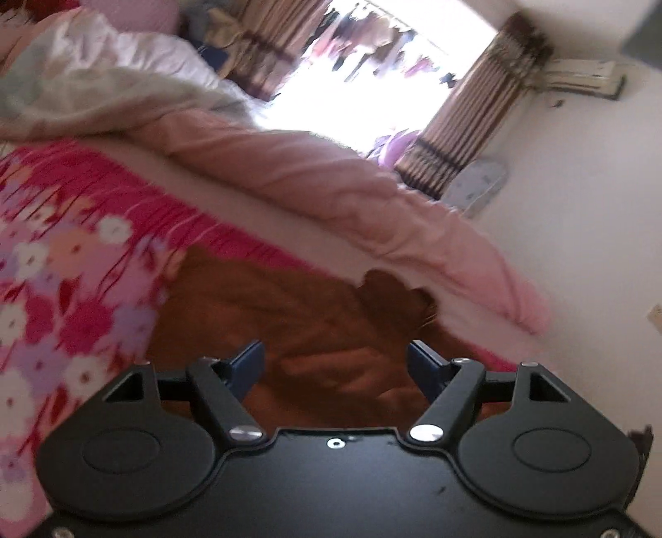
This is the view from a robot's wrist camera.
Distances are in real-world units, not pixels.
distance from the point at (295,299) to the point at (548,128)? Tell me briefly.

About 2.62 metres.

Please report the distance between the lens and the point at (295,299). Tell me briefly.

I'd estimate 0.34 metres.

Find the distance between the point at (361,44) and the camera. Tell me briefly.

2.34 metres.

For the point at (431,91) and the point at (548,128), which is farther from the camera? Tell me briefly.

That would be the point at (431,91).

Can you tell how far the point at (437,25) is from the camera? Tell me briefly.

It's about 2.09 metres away.

